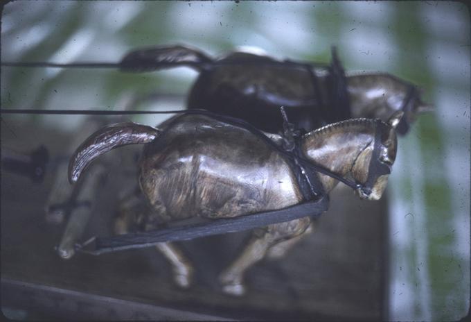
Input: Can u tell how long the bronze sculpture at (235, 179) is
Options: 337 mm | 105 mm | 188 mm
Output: 188 mm
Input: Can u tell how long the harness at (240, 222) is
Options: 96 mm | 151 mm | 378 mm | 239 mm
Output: 151 mm
